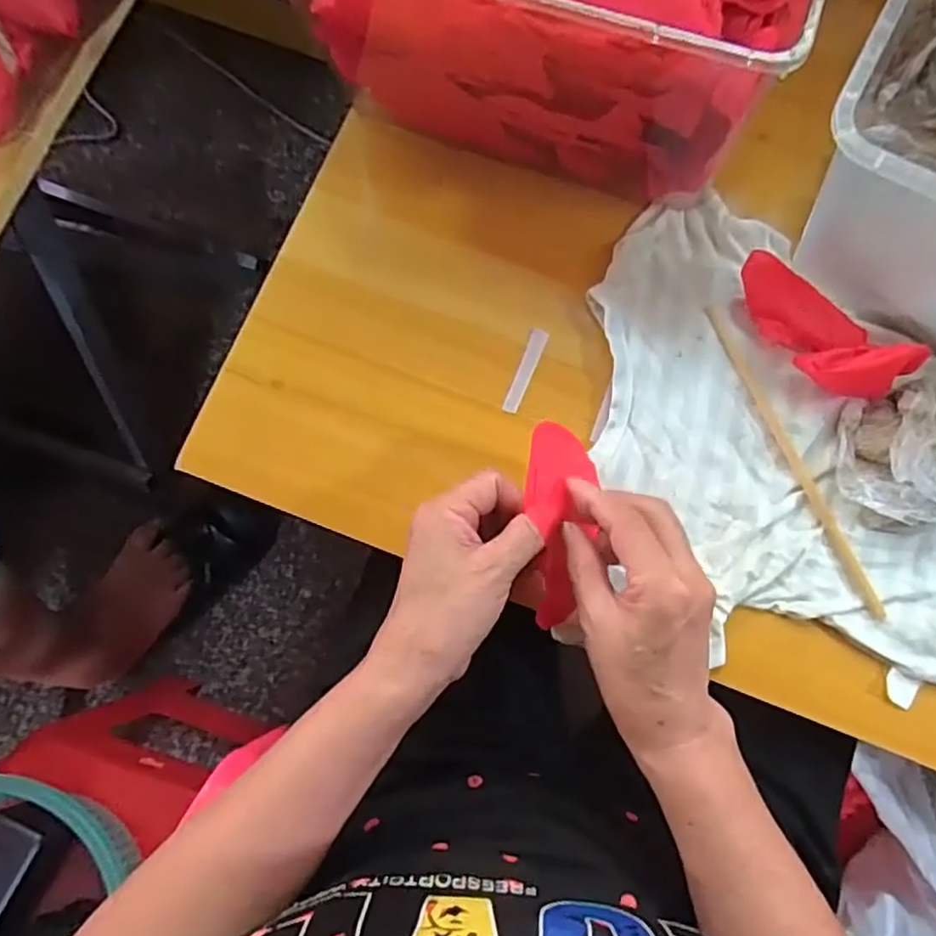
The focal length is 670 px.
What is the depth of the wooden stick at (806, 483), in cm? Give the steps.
Opposite edges: (710, 308), (881, 621)
Physical span ≈ 22.8 cm
Span in the image = √((881 − 710)² + (621 − 308)²) = 357 px
Depth = focal length × physical span ÷ span in the image = 670 × 22.8 ÷ 357 = 42.8 cm
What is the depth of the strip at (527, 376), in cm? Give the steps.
Opposite edges: (542, 329), (508, 413)
Physical span ≈ 6.0 cm
Span in the image = √((542 − 508)² + (413 − 329)²) = 91 px
Depth = focal length × physical span ÷ span in the image = 670 × 6.0 ÷ 91 = 44.2 cm
